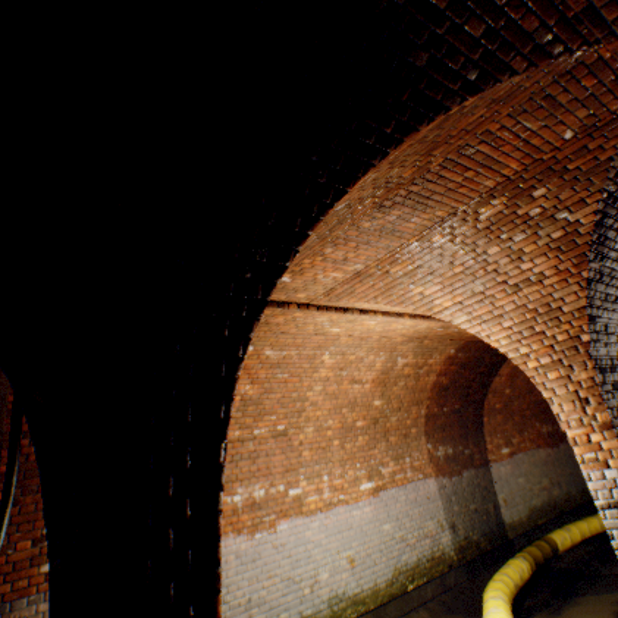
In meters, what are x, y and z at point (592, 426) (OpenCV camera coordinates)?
(3.08, 1.26, 4.99)

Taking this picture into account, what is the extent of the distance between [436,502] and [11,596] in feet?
24.0

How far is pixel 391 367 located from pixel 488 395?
13.5 feet

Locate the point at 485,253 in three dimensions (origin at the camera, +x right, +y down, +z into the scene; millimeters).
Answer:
(1902, -607, 4868)

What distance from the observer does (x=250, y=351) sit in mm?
7081

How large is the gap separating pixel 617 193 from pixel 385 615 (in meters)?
7.57

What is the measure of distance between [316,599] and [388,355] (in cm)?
399

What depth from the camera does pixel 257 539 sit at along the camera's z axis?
753 cm

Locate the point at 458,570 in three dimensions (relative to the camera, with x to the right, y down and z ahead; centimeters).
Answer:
(298, 507, 960)

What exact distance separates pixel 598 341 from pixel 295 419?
4.93 m

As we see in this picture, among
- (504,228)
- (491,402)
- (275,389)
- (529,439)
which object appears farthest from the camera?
(529,439)

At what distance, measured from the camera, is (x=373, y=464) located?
367 inches

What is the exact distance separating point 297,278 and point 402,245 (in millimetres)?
1239

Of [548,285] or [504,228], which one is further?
[548,285]

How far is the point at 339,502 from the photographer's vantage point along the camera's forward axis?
8608mm

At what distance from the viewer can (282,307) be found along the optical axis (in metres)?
5.86

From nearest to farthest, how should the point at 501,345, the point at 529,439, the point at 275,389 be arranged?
the point at 501,345 < the point at 275,389 < the point at 529,439

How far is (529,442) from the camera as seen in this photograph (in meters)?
12.9

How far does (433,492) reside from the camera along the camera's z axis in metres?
10.1

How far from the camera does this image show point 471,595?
29.8 ft

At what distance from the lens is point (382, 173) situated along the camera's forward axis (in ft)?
10.9

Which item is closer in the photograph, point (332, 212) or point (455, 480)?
point (332, 212)

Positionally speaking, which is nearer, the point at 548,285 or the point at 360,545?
the point at 548,285
